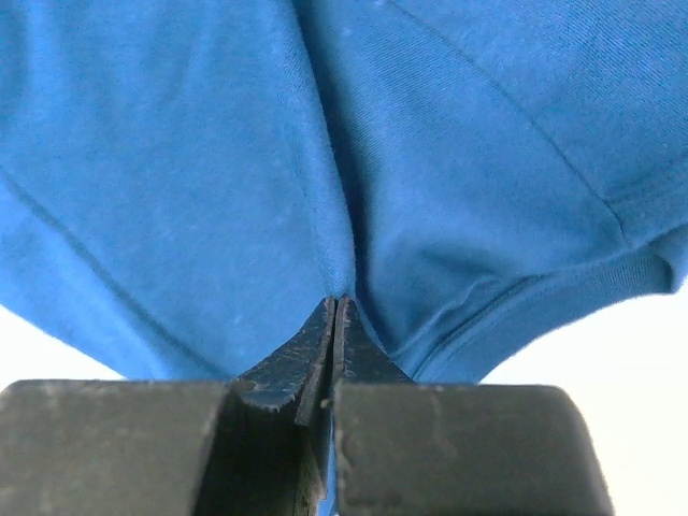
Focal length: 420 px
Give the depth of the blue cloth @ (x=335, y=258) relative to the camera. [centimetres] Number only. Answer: 14.7
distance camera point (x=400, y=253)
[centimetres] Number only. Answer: 15.2
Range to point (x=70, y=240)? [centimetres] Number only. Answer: 15.8
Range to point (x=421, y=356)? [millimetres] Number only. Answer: 177
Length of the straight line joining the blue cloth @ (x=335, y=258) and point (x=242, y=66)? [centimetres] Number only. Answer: 6.9
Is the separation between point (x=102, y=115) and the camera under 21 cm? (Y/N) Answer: Y
